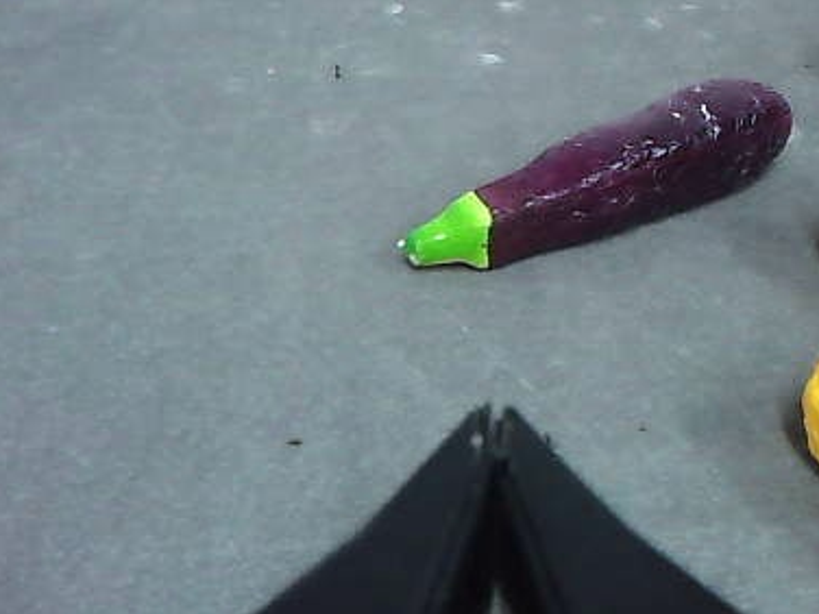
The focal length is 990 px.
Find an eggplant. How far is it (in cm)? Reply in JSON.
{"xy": [619, 170], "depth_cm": 35.7}
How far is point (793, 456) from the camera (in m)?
0.282
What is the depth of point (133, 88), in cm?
46.7
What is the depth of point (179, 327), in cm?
32.3
